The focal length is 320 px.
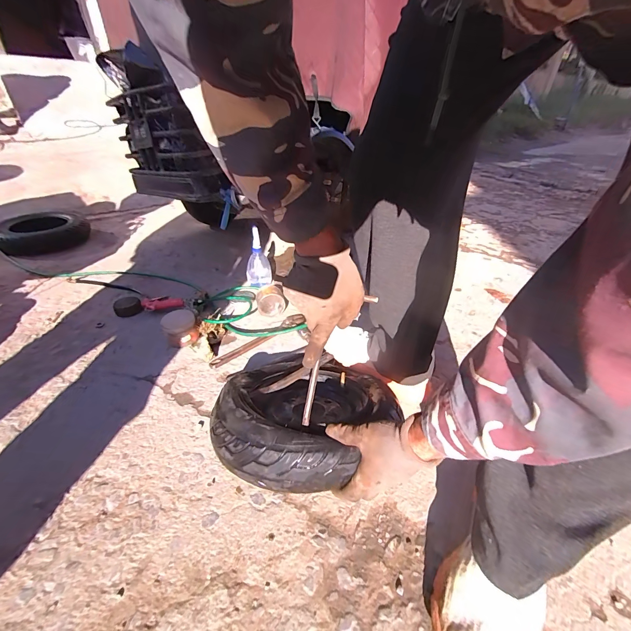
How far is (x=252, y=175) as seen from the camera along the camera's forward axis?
0.327m

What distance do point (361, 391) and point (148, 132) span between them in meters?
0.944

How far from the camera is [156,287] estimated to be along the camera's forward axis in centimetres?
108.9

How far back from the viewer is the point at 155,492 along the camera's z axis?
0.532 m

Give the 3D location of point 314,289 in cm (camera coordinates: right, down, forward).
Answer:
(-0.2, -3.5, 43.3)

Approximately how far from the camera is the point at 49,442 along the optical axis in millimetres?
600

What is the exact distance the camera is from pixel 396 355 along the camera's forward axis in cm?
59.8

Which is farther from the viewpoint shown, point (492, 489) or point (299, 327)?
point (299, 327)

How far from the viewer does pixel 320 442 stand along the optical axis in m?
0.430

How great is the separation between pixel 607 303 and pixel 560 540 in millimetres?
346

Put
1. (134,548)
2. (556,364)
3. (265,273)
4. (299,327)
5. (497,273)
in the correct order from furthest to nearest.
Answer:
1. (497,273)
2. (265,273)
3. (299,327)
4. (134,548)
5. (556,364)

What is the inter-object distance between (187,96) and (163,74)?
0.727 metres

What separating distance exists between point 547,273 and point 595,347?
0.302 ft

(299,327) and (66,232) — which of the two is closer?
(299,327)

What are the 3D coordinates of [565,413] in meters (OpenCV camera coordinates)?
(0.179, 0.070, 0.228)

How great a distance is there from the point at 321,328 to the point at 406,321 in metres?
0.194

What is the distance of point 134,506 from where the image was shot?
1.684 feet

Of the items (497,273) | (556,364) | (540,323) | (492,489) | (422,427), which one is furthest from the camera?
(497,273)

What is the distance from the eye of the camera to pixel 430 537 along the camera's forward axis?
49.3 cm

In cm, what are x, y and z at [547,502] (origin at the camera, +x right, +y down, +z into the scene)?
(27.8, 22.4, 38.2)

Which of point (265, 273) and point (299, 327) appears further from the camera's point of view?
point (265, 273)

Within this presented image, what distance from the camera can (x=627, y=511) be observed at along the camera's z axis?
1.082 ft

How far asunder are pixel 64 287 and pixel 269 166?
1.101m
